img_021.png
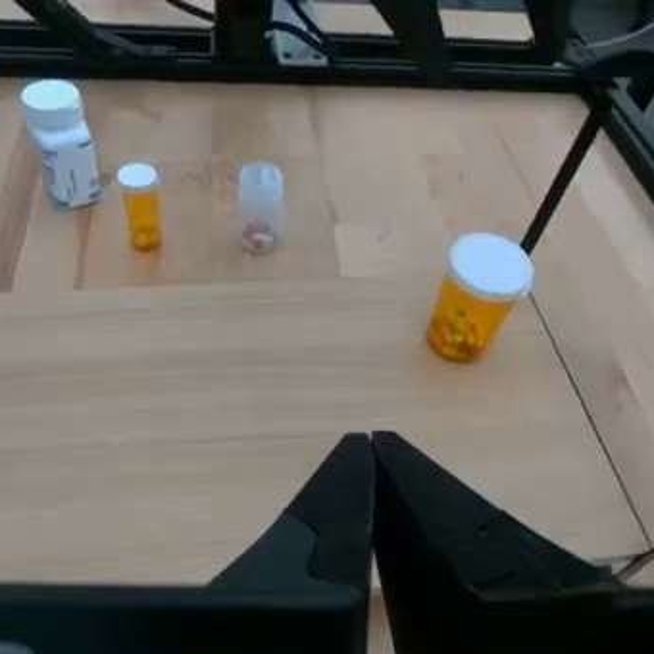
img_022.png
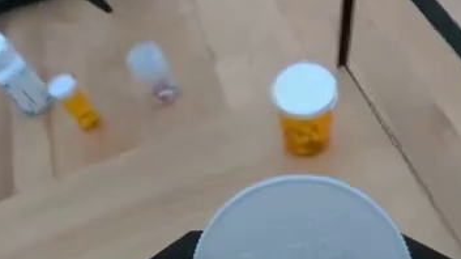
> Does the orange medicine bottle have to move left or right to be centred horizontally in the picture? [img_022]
right
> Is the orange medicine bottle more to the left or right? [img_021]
right
